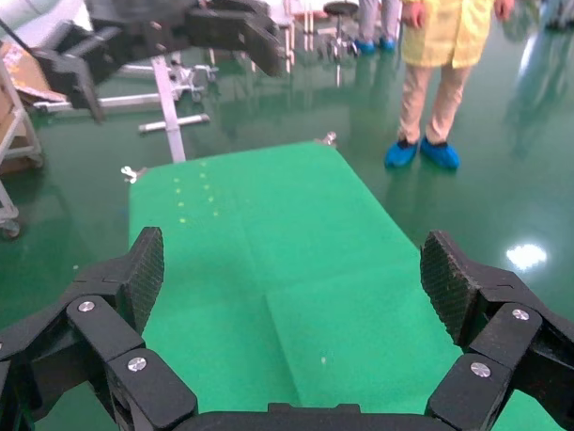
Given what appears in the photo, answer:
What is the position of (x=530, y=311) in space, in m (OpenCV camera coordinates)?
(0.061, 0.024, 0.104)

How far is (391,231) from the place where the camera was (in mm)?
882

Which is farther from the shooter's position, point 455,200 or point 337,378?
point 455,200

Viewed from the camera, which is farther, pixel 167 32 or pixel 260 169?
pixel 260 169

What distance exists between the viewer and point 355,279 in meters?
0.79

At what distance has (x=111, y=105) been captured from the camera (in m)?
3.06

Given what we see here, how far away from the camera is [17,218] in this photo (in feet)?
6.66

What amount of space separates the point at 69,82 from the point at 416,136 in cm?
223.2

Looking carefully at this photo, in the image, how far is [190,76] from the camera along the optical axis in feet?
10.75

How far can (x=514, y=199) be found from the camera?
2.16 m

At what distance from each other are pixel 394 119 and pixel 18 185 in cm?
238.1

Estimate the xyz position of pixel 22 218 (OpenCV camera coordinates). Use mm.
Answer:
(-1358, 17, 2029)

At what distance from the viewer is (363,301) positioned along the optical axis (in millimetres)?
750

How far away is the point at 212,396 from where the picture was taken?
63.1 cm

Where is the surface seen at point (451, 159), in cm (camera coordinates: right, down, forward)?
(91.4, -31.2, 232.1)

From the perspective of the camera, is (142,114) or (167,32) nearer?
(167,32)

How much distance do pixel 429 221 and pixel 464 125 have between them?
1.05 meters

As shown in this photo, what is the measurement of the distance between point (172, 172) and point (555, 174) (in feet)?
7.00

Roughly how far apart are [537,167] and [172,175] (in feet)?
6.97

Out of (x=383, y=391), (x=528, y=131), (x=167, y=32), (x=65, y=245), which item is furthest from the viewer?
(x=528, y=131)

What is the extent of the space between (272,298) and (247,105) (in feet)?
8.65

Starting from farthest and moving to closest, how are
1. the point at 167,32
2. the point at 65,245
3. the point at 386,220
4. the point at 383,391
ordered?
the point at 65,245, the point at 386,220, the point at 383,391, the point at 167,32

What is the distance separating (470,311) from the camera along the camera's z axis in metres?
0.12
